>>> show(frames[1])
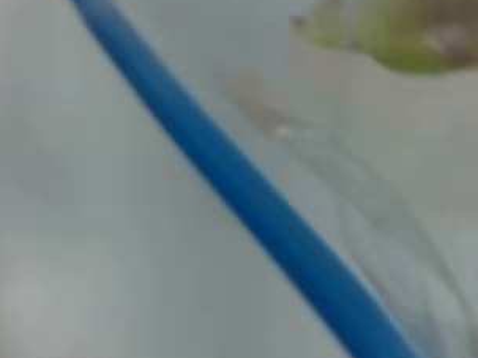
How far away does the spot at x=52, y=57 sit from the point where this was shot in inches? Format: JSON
{"value_in": 24.4}
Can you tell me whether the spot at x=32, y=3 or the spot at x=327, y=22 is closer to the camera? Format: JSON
{"value": "spot at x=327, y=22"}
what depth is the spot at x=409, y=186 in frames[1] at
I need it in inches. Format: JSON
{"value_in": 13.7}
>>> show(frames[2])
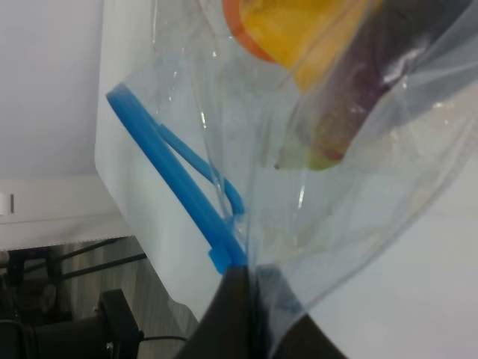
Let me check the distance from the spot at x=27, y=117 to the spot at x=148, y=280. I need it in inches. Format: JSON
{"value_in": 58.1}
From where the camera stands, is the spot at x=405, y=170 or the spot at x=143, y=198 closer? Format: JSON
{"value": "spot at x=405, y=170"}
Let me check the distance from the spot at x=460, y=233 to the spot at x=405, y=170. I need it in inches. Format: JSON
{"value_in": 1.8}
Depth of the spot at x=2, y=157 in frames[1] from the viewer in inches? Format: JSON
{"value_in": 27.2}
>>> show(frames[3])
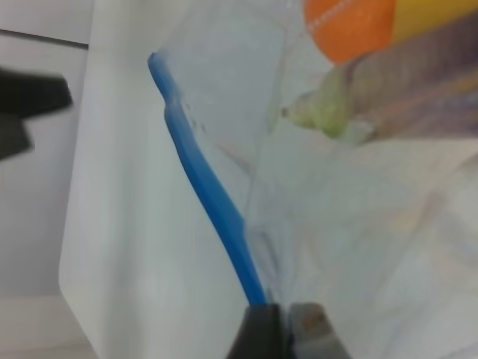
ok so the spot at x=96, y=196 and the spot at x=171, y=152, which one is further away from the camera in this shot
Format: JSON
{"value": "spot at x=96, y=196"}
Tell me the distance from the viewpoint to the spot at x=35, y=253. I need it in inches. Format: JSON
{"value_in": 38.4}
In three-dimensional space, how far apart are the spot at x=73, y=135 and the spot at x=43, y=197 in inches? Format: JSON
{"value_in": 4.3}
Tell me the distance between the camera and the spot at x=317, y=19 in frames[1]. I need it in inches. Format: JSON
{"value_in": 15.4}
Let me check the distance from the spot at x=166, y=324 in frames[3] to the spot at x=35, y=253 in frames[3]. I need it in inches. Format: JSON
{"value_in": 17.6}
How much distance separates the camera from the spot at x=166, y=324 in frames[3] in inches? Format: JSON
{"value_in": 23.7}
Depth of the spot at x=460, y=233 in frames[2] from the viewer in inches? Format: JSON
{"value_in": 9.3}
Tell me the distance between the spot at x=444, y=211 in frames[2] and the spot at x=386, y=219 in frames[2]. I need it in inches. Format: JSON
{"value_in": 1.5}
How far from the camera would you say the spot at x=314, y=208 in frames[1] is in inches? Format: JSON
{"value_in": 15.2}
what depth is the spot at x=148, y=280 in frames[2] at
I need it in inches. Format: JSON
{"value_in": 85.6}
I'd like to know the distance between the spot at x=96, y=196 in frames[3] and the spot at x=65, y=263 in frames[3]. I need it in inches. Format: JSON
{"value_in": 6.1}
